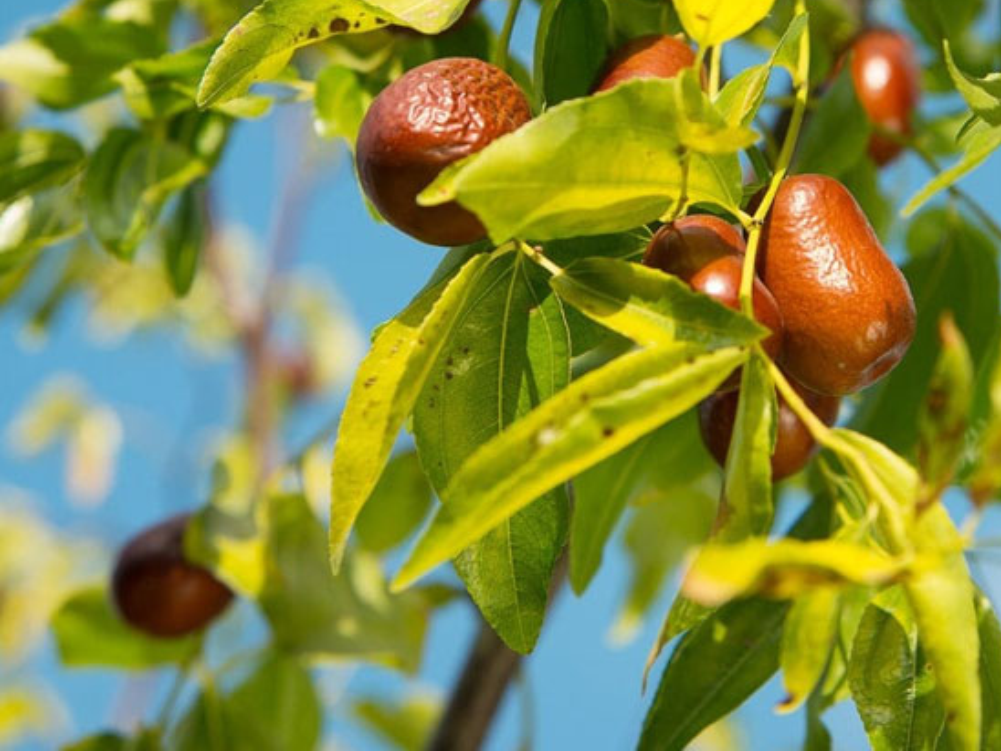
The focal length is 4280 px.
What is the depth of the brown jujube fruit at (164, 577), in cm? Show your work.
Edges: (137, 533), (192, 635)
Real size ≈ 2.2 cm
Size in pixels = √((192 − 137)² + (635 − 533)²) = 116 px
Depth = focal length × real size ÷ size in pixels = 4280 × 2.2 ÷ 116 = 81.2 cm
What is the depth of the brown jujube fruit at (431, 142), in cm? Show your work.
Edges: (476, 58), (408, 236)
Real size ≈ 2.8 cm
Size in pixels = √((476 − 408)² + (236 − 58)²) = 191 px
Depth = focal length × real size ÷ size in pixels = 4280 × 2.8 ÷ 191 = 62.7 cm
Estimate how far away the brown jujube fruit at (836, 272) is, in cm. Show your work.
Edges: (805, 174), (863, 390)
Real size ≈ 3.3 cm
Size in pixels = √((863 − 805)² + (390 − 174)²) = 224 px
Depth = focal length × real size ÷ size in pixels = 4280 × 3.3 ÷ 224 = 63.1 cm
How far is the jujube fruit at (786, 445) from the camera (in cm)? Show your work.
Edges: (698, 412), (836, 420)
Real size ≈ 2.2 cm
Size in pixels = √((836 − 698)² + (420 − 412)²) = 138 px
Depth = focal length × real size ÷ size in pixels = 4280 × 2.2 ÷ 138 = 68.2 cm
